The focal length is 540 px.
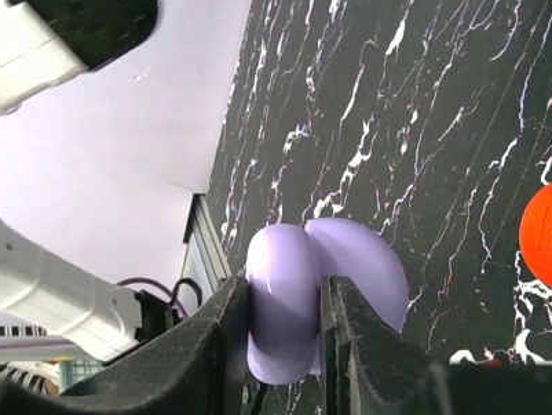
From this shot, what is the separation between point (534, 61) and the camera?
0.269 m

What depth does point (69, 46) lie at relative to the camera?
12.56 inches

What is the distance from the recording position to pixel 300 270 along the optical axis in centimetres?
14.4

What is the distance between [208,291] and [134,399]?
2.405ft

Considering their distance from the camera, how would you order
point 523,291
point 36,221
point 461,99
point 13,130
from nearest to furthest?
point 523,291 → point 461,99 → point 13,130 → point 36,221

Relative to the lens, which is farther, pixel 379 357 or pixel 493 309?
pixel 493 309

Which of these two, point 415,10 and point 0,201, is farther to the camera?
point 0,201

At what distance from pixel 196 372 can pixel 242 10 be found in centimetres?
72.9

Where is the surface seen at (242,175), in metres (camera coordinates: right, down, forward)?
(-0.040, -0.039, 0.688)

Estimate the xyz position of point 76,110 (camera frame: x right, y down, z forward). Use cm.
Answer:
(-27.2, -13.1, 76.5)

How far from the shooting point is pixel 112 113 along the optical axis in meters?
0.779

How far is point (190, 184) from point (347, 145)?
1.517ft

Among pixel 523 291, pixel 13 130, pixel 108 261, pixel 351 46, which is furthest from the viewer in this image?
pixel 108 261

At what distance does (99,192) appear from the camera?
835 mm

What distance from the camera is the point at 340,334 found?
0.100 metres

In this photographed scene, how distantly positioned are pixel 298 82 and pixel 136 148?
1.137 feet

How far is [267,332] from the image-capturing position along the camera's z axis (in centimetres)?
14.3

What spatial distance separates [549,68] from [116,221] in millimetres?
726

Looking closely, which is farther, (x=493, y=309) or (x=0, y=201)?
(x=0, y=201)

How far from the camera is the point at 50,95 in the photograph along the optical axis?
0.746 meters

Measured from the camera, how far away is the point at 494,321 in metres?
0.275

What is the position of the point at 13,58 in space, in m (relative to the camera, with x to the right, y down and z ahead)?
(-0.151, -0.086, 0.325)

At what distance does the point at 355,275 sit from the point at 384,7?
31.5 centimetres
